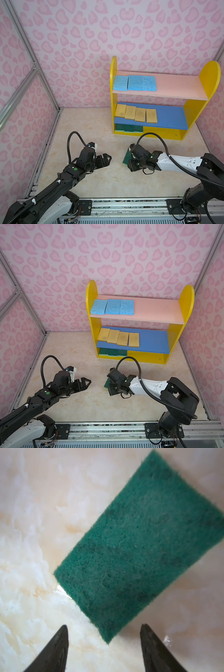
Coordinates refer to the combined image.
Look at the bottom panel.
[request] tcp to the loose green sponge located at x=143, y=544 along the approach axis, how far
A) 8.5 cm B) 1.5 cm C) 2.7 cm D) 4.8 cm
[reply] C
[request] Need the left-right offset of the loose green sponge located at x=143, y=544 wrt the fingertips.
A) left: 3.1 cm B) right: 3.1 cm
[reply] B
